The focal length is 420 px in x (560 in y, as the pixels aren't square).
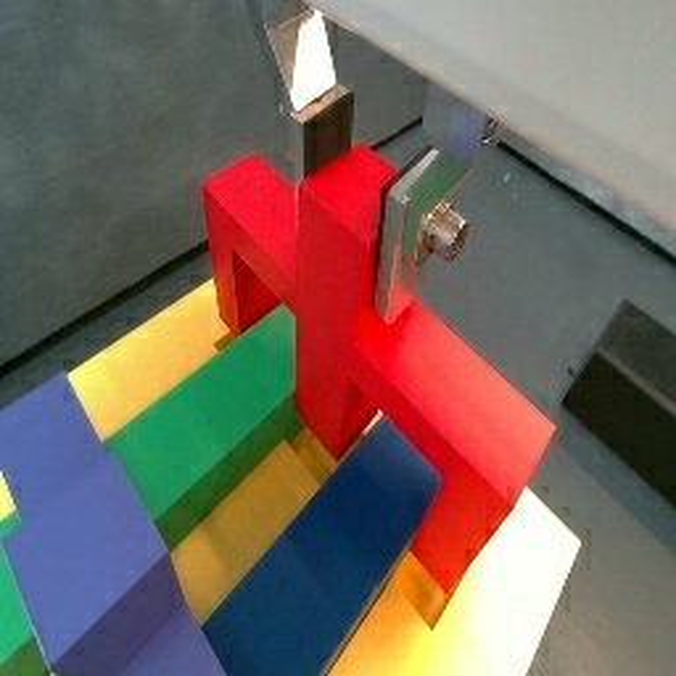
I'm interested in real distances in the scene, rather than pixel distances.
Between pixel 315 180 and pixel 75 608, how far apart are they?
0.11 m

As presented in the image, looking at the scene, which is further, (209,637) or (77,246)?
(77,246)

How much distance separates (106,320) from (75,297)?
0.02 metres

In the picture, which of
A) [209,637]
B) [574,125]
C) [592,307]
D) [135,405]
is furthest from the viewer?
[592,307]

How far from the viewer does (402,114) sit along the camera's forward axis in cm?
50.2

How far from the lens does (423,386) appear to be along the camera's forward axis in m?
0.14

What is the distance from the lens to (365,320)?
5.66 inches

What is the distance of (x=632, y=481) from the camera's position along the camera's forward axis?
0.949 ft

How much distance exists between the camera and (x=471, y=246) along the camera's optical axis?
1.338 ft

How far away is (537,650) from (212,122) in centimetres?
37.2

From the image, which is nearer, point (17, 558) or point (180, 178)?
point (17, 558)

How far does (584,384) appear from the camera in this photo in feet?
0.97

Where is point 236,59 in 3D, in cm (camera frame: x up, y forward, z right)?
(19.1, 37.1, -8.5)

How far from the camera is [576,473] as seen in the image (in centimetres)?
28.7

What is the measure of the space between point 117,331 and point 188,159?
0.12m

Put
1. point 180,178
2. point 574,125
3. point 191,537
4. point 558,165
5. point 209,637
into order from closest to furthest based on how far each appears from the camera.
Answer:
point 574,125
point 209,637
point 191,537
point 180,178
point 558,165

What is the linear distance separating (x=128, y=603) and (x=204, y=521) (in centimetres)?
8.5

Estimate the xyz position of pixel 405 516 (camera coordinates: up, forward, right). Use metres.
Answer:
(-0.055, 0.171, 0.031)

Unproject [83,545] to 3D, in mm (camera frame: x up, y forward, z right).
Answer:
(-40, 107, -64)

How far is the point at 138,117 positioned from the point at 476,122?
1.012ft

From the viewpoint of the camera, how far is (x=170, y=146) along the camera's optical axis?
337 mm

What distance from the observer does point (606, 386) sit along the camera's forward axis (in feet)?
0.94

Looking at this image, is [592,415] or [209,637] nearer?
[209,637]
